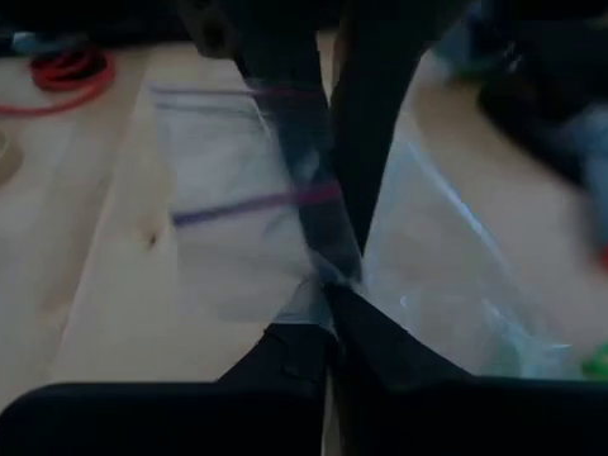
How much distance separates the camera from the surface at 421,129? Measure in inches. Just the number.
11.6
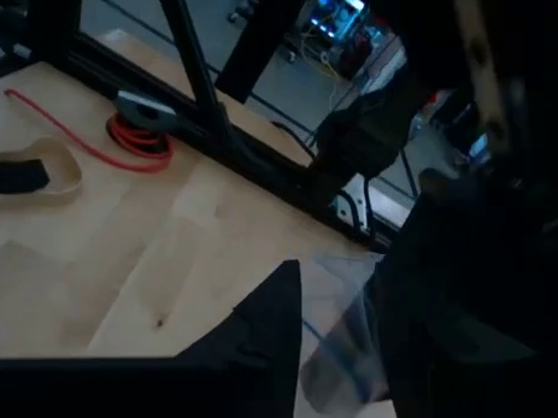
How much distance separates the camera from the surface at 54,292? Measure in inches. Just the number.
11.1
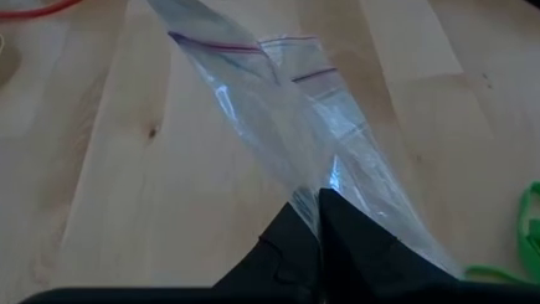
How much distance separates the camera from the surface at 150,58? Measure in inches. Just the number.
10.5
